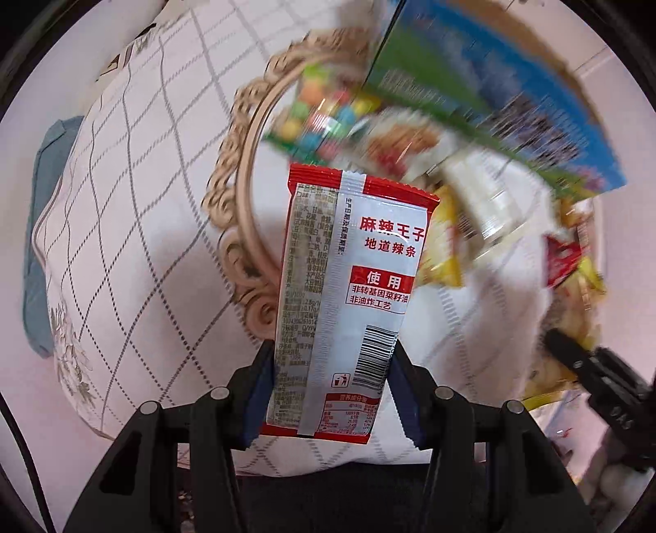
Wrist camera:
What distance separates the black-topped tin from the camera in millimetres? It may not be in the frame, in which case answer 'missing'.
missing
Tell me how far into the scene the red-and-silver spicy strip packet sits, measured from the camera. Report lengths in millimetres. It may not be in the frame, in which case answer 'missing'.
88 mm.
Need to know if the spot at pixel (288, 275) is further from the camera than the spot at pixel (208, 209).
No.
